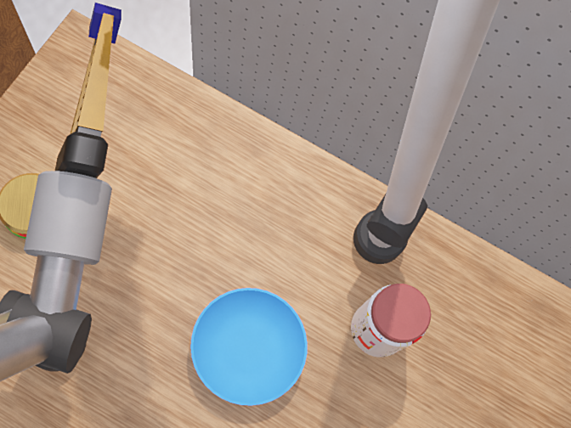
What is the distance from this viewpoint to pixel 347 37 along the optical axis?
1.341 metres

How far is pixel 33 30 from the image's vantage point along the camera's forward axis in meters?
1.844

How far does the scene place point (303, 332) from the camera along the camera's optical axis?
2.981 ft

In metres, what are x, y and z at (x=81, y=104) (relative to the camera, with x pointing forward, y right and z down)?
(0.652, -0.189, -0.101)

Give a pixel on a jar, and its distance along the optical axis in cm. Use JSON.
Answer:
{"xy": [391, 320], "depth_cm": 82.4}

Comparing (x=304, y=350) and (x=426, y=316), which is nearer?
(x=426, y=316)

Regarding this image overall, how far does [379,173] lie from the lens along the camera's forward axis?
175.5 cm

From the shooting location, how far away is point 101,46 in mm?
669

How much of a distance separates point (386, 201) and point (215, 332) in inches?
11.07

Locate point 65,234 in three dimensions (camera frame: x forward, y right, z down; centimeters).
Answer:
(63.6, -20.0, 1.9)

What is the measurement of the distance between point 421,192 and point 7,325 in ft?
1.451

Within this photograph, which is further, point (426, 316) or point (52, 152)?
point (52, 152)

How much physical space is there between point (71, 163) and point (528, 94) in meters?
0.859

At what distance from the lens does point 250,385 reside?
2.959ft

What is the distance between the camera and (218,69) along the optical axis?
172.1 cm

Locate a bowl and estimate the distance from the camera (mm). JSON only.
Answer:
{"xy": [249, 346], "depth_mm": 921}

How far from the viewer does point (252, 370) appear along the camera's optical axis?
35.90 inches

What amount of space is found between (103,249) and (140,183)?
0.106 m

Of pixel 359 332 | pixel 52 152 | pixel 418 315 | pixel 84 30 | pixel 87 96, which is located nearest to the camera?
pixel 87 96

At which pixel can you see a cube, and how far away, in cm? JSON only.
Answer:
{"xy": [98, 19], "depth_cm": 69.0}
